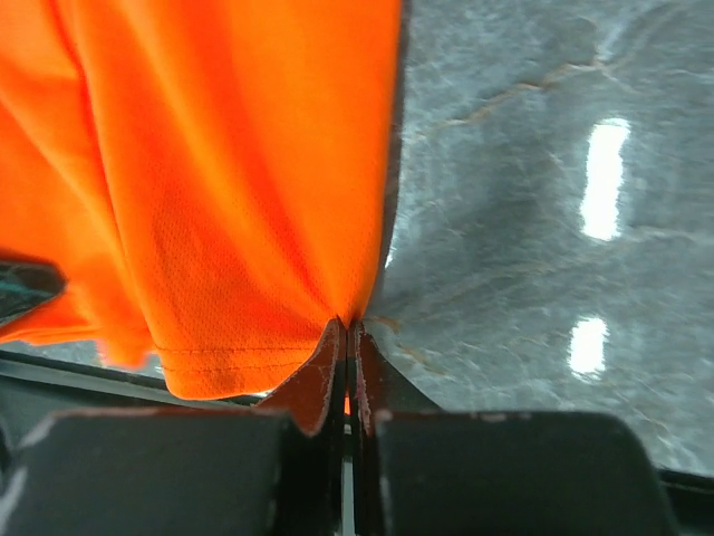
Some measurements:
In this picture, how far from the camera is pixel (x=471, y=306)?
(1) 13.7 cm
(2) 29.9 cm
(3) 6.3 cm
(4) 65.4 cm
1
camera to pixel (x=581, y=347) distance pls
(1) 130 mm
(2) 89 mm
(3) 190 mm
1
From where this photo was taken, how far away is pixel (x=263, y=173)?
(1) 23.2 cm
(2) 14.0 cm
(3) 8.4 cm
2
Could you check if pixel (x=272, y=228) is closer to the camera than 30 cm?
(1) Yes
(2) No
1
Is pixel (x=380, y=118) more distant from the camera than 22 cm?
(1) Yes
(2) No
2
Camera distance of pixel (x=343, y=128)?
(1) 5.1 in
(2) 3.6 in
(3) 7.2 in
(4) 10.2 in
1
